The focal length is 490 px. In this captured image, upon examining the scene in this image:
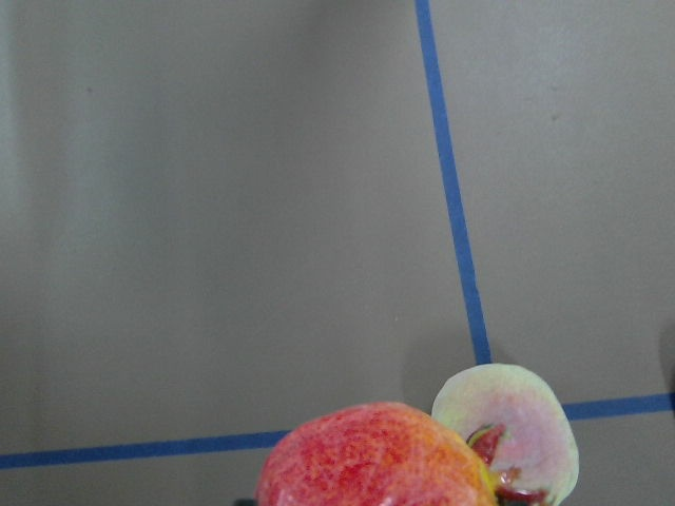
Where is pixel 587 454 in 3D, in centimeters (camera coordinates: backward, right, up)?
(-29.3, 15.1, -12.3)

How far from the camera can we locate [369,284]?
0.335m

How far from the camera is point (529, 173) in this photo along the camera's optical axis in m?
0.327

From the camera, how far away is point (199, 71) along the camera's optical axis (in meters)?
0.390

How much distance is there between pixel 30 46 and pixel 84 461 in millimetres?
354

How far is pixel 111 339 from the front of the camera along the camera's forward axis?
36.5 cm

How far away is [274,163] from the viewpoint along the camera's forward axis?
364 mm

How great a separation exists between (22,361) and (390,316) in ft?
0.942

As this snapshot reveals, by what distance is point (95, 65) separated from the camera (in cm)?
41.1

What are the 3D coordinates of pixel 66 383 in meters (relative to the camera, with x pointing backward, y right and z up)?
(-0.366, -0.204, -0.100)

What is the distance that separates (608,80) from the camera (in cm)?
32.8

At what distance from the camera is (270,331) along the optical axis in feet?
1.125

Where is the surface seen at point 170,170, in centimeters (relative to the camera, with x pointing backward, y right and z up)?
(-38.0, -13.1, 6.3)

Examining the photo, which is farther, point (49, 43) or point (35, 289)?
point (49, 43)

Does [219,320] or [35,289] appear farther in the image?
[35,289]

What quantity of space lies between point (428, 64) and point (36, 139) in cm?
32.8

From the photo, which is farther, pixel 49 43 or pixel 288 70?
pixel 49 43

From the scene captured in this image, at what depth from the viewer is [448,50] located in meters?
0.353

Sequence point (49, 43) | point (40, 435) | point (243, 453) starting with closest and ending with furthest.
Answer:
1. point (243, 453)
2. point (40, 435)
3. point (49, 43)

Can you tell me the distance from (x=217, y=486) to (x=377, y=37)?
34.2cm

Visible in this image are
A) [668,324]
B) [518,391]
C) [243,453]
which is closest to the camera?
[518,391]

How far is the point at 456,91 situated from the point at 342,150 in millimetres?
91

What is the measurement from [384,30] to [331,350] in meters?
0.240
